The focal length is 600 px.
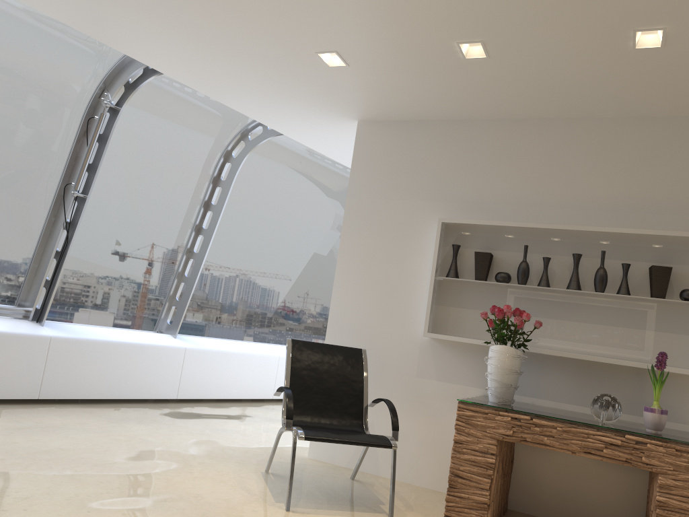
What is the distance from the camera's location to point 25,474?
3.40m

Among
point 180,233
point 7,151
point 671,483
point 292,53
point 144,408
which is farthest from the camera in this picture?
point 180,233

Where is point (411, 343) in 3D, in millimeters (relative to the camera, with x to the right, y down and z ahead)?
(530, 673, 4720)

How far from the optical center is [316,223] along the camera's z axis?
8375 millimetres

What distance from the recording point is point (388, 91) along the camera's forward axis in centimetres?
453

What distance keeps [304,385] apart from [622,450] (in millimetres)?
2062

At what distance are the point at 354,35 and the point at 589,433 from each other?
2764mm

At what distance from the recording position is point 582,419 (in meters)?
3.64

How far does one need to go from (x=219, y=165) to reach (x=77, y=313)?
2.21 m

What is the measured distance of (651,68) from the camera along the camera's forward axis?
11.8 ft

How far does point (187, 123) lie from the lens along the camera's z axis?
630 centimetres

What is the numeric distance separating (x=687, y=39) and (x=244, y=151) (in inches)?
179

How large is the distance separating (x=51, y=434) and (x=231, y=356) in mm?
2918

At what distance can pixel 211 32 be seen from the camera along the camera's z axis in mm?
3995

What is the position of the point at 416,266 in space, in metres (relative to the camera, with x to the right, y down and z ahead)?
(0.58, 0.06, 4.81)

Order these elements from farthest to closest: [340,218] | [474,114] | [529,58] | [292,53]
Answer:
[340,218] → [474,114] → [292,53] → [529,58]

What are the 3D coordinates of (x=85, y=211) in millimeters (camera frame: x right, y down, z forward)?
(-2564, -462, 5899)

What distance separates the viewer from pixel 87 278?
20.2ft

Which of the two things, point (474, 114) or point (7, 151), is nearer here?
point (474, 114)

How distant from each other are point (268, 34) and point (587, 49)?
1.98 metres

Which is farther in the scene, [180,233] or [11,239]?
[180,233]

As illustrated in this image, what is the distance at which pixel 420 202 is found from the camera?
16.0ft

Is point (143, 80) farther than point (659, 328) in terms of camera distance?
Yes
